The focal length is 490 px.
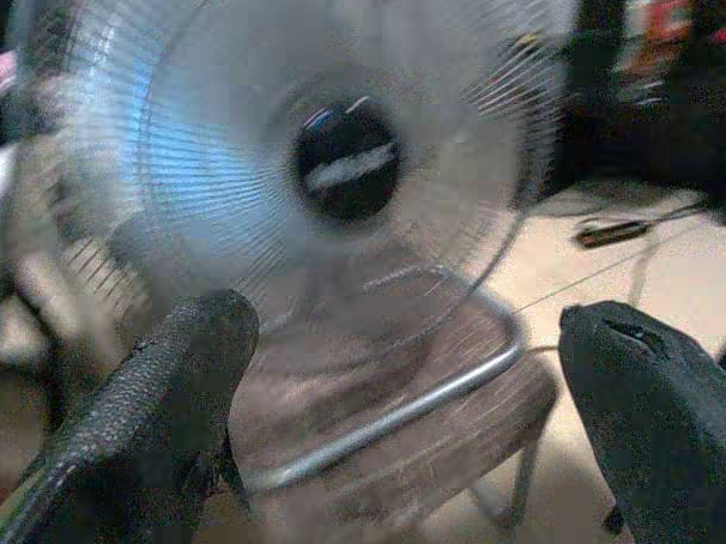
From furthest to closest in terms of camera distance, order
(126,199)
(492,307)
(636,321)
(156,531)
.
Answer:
(492,307)
(126,199)
(636,321)
(156,531)

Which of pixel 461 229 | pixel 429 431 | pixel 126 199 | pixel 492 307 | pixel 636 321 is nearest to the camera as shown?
pixel 636 321

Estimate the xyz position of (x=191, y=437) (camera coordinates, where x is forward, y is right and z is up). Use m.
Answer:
(0.071, -0.025, -0.024)

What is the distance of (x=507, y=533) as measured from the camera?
794 millimetres

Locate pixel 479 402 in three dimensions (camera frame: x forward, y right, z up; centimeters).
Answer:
(52.7, 12.7, -14.1)

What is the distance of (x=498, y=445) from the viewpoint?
0.529 metres

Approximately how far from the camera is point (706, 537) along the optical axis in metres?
0.062

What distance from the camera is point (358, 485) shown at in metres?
0.481

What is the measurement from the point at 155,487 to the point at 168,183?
0.257 metres

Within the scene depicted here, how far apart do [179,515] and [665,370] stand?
0.239ft

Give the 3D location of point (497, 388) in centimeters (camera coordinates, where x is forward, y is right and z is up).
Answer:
(53.6, 14.9, -12.9)

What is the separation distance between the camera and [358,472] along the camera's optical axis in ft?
1.599

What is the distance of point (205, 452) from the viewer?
0.075m

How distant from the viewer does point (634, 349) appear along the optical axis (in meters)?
0.078

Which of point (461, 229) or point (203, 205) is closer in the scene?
point (203, 205)

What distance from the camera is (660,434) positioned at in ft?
0.228

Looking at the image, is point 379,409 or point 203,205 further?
point 379,409

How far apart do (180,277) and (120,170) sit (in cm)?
7.0

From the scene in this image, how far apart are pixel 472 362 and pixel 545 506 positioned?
427 millimetres

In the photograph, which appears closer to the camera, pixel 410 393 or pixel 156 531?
pixel 156 531

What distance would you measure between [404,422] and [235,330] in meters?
0.444

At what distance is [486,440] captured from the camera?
52.0 cm

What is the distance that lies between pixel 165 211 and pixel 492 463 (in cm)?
43.0
